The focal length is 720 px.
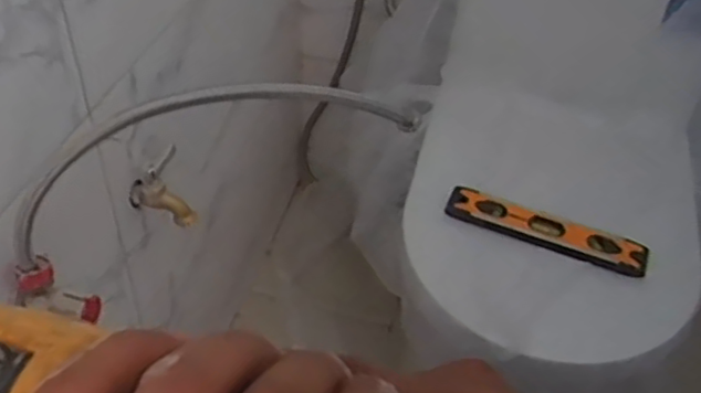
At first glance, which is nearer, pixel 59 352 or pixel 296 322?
pixel 59 352

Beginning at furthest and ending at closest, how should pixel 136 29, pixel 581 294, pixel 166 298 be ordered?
1. pixel 166 298
2. pixel 581 294
3. pixel 136 29

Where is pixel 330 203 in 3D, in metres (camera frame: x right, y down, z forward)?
(-0.035, 0.012, 1.236)

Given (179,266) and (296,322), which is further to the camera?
(296,322)

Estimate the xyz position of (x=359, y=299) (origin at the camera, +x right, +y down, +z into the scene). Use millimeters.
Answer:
(15, 163, 1140)

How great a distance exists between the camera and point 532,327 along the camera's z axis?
73.3 cm

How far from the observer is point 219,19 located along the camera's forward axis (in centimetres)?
116.6

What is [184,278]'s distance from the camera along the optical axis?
935 millimetres

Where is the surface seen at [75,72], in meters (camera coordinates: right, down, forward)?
(-0.228, -0.103, 0.601)

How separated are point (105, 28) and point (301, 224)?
68.1 cm

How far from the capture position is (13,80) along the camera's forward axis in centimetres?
52.3

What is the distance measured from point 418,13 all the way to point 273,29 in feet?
0.94

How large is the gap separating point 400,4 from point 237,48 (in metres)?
0.30

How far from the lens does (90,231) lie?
700 millimetres

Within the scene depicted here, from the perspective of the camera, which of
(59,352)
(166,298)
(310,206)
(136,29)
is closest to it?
(59,352)

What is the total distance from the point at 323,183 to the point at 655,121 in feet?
2.08

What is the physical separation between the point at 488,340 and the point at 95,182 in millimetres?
412

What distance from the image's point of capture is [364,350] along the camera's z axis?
3.766 ft

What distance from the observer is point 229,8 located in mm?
1164

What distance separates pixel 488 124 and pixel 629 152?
6.80 inches

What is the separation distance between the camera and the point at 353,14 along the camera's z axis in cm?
113.1

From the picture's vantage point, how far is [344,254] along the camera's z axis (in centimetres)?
114.4

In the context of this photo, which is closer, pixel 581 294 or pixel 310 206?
pixel 581 294
